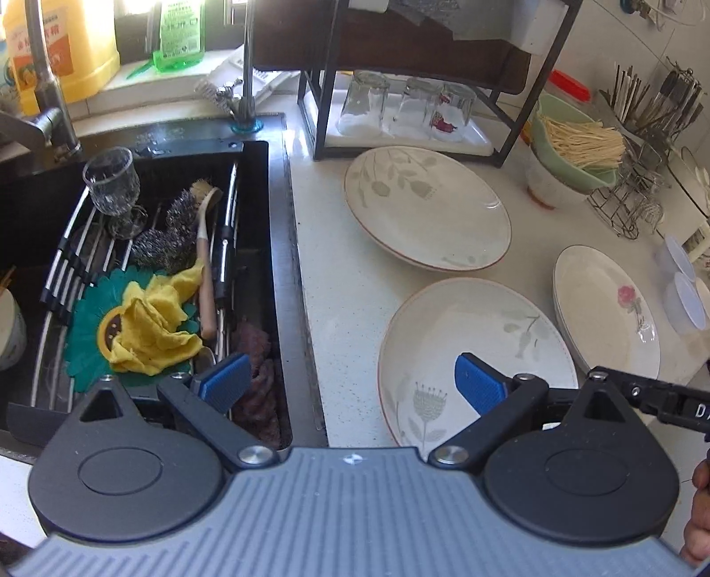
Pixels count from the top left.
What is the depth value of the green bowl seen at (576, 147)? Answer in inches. 13.9 inches
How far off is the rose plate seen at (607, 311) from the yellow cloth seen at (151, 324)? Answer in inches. 20.4 inches
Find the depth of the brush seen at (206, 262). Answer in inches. 13.6 inches
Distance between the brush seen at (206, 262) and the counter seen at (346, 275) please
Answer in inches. 6.4 inches
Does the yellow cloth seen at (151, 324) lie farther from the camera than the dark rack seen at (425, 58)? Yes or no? no
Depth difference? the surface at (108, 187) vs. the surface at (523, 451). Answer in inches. 9.4 inches
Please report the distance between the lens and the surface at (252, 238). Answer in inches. 15.0 inches
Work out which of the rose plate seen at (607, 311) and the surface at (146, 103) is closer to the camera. the rose plate seen at (607, 311)
